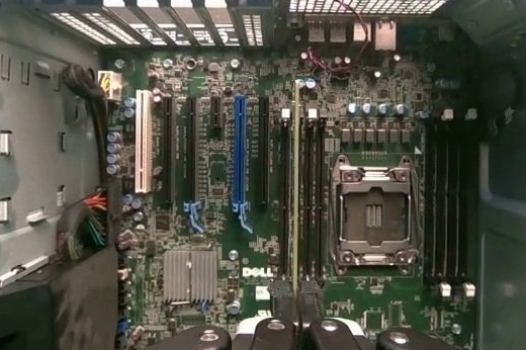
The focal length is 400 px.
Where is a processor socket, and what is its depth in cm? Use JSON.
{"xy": [373, 227], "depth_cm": 34.4}
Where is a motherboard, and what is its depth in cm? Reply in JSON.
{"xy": [268, 166], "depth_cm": 34.4}
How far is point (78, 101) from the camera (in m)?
0.31
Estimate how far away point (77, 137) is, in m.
0.31
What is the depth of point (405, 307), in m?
0.35
